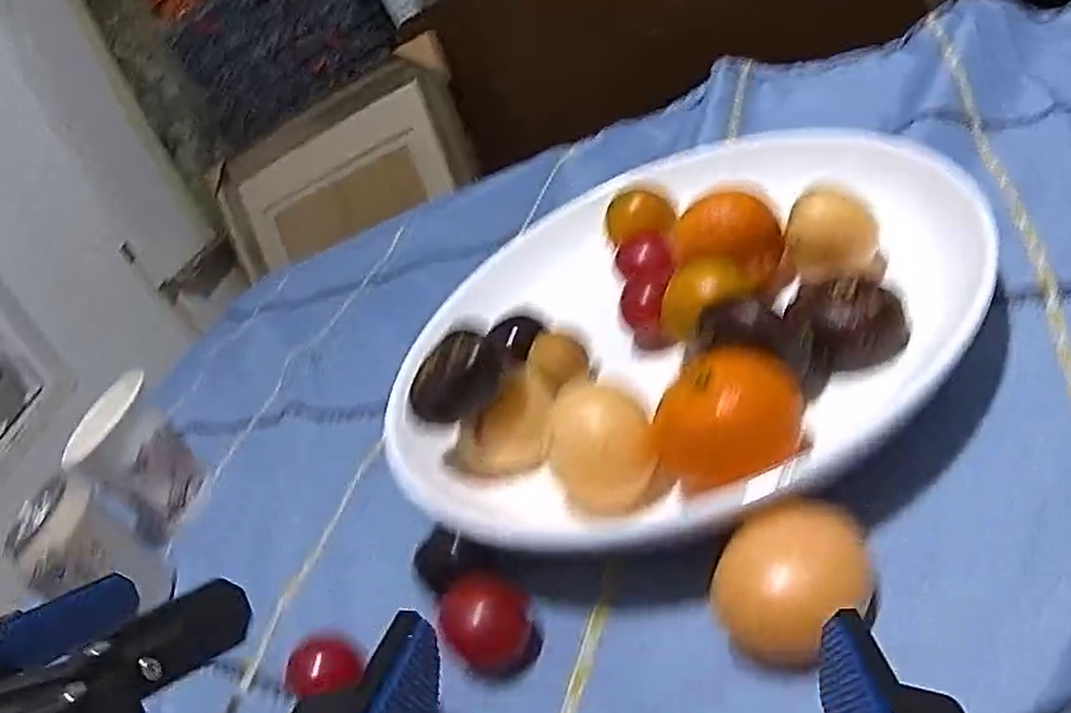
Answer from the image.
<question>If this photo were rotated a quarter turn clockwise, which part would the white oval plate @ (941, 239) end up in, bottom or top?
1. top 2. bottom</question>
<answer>2</answer>
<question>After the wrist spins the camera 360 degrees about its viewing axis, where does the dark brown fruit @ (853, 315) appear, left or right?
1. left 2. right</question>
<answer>2</answer>
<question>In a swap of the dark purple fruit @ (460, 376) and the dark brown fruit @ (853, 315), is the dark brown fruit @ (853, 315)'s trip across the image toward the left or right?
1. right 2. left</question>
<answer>2</answer>
